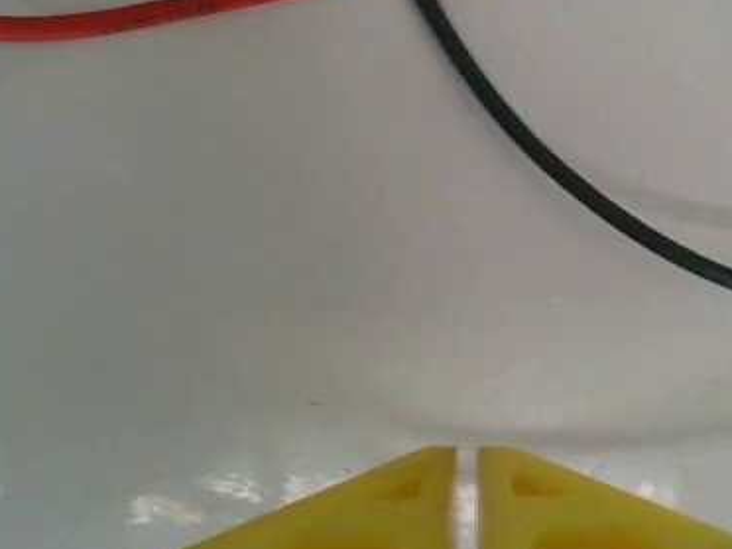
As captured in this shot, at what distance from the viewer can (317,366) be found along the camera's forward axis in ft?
0.40

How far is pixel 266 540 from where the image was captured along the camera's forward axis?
7.4cm

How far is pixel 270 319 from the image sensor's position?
0.12 m

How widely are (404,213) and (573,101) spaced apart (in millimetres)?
32

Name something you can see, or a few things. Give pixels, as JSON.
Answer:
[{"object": "black cable", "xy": [610, 207]}]

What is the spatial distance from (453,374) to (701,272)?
0.153 ft

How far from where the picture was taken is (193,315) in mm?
116

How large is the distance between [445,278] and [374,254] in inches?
0.47

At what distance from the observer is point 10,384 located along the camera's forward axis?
4.48 inches

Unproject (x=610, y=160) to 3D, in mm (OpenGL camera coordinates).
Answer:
(40, 18, -121)

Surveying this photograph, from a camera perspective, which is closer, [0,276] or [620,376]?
[0,276]

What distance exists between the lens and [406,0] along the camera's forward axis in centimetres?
11.0

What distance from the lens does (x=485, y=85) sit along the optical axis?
114 mm

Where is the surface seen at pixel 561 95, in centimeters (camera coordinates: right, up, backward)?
(3.1, 2.8, -11.7)

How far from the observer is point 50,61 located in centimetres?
10.4
